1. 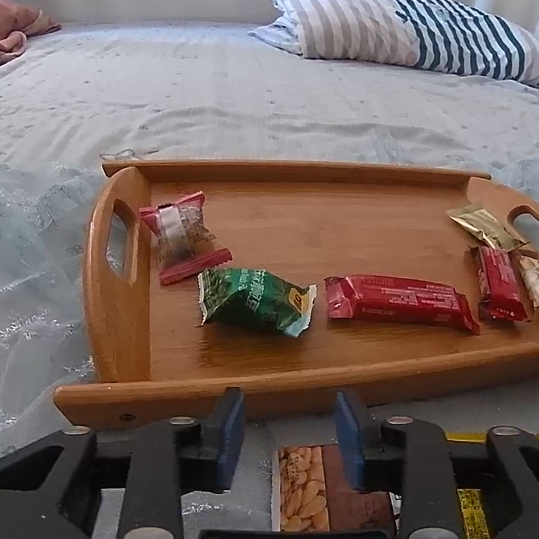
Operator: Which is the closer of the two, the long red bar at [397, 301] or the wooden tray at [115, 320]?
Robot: The wooden tray
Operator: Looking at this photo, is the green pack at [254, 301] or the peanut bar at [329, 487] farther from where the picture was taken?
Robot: The green pack
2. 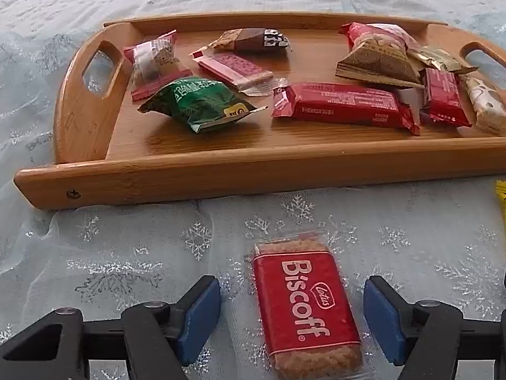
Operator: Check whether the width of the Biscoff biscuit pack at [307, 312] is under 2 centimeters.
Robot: No
